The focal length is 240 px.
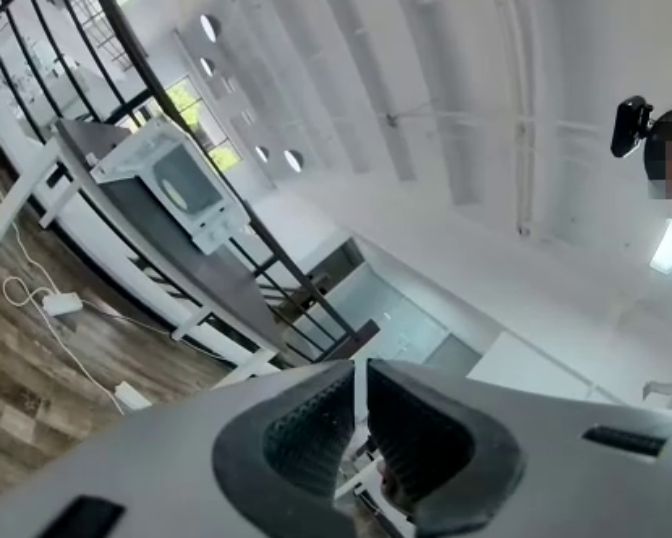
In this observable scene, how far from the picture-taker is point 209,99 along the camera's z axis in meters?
6.04

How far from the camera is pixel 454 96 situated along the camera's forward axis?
2261 mm

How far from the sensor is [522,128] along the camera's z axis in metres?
1.68

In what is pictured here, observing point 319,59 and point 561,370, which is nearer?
point 561,370

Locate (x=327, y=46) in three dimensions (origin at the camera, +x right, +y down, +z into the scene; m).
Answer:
(-0.244, -3.751, 3.184)

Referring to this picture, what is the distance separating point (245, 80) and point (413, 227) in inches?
240.35

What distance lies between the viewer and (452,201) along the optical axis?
3.40 meters

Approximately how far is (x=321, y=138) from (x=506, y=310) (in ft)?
17.36

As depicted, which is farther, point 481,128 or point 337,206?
point 337,206

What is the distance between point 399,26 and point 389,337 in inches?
204.72

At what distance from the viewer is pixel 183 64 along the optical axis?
16.658 feet

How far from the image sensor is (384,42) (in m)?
2.50

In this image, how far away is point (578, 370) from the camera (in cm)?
157.5

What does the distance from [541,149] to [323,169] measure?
18.337 feet

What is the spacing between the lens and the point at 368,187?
504.8 cm

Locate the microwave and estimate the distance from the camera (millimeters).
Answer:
(180, 177), 871 millimeters

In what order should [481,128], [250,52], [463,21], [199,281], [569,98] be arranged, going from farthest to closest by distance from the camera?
[250,52] → [481,128] → [463,21] → [569,98] → [199,281]

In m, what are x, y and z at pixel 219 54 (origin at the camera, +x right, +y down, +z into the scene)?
(-3.354, -5.628, 4.903)
